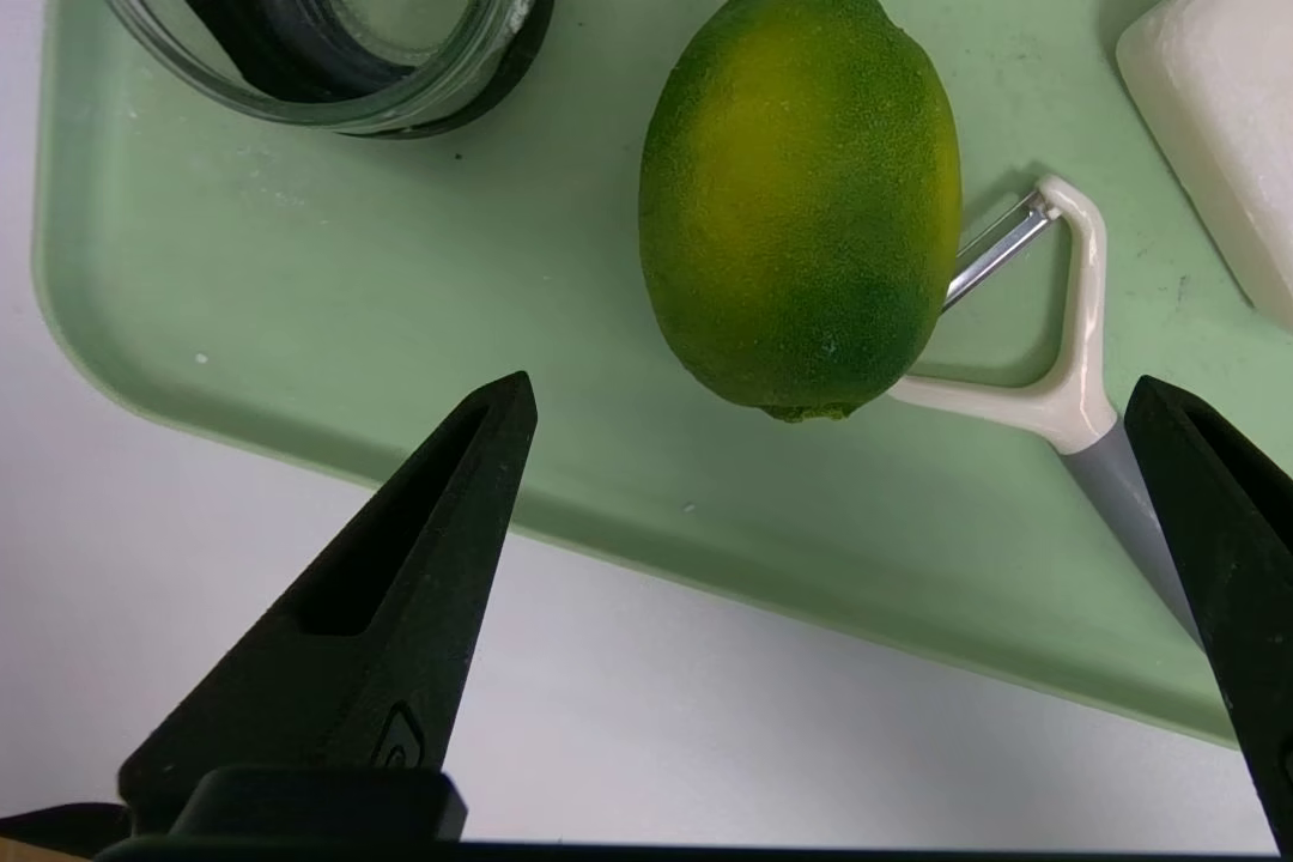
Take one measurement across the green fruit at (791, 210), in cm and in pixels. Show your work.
Real span ≈ 6.0 cm
Endpoints: (639, 210), (959, 210)
Apparent span = 959 − 639 = 320 px
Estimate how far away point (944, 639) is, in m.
0.222
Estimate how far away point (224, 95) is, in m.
0.141
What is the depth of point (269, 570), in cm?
22.3
